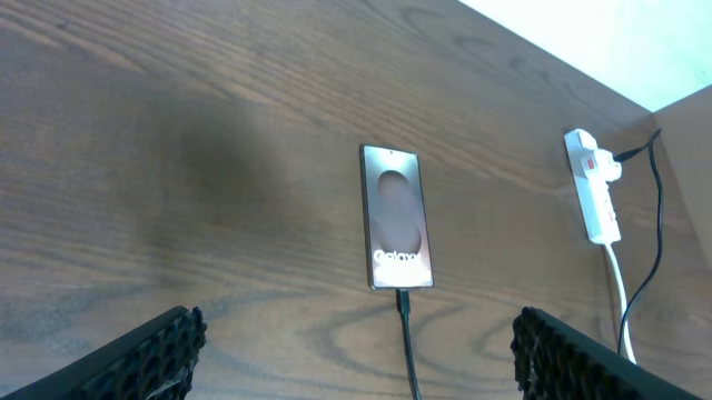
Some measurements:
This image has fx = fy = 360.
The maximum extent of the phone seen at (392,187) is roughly 159 mm.
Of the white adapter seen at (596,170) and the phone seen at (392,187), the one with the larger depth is the white adapter.
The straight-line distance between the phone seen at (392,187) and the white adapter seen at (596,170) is 394 mm.
